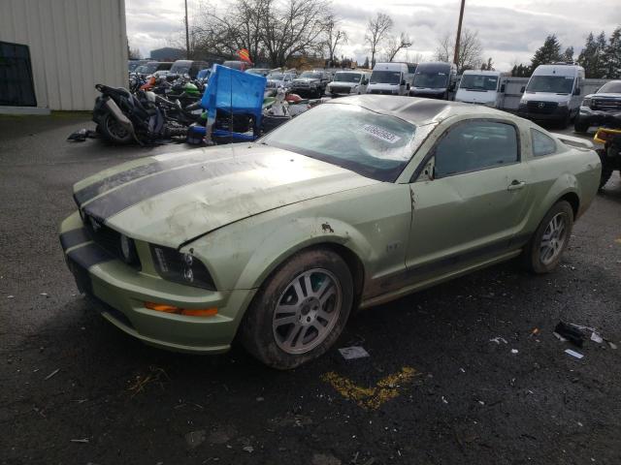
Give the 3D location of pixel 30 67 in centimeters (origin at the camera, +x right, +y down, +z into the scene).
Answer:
(-741, -438, 1273)

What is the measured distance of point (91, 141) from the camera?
33.3 feet

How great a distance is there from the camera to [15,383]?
2488 millimetres

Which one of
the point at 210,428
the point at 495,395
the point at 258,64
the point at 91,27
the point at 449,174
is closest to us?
the point at 210,428

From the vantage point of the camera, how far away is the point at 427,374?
9.32ft

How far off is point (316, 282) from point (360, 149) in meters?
1.09

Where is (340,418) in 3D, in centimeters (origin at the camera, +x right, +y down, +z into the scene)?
(15, 94, 242)

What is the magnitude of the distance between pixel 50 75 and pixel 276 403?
45.1 ft

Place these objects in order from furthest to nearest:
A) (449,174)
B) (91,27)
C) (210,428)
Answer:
(91,27) > (449,174) > (210,428)

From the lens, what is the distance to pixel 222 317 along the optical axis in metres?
2.35

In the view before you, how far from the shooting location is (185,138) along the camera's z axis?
35.4 ft

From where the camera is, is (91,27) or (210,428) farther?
(91,27)

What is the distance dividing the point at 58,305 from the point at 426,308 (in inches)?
104

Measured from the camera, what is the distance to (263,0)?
4334 cm

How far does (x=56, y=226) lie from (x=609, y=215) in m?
7.06

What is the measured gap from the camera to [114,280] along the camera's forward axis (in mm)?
2414

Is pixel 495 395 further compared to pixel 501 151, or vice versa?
pixel 501 151

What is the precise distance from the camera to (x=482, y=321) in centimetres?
354

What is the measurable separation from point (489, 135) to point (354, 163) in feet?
4.06

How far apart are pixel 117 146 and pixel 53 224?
535 cm

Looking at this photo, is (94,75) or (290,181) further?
(94,75)

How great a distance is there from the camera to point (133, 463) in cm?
206

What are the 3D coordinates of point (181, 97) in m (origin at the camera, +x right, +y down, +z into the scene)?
(-3.33, -3.51, 12.47)
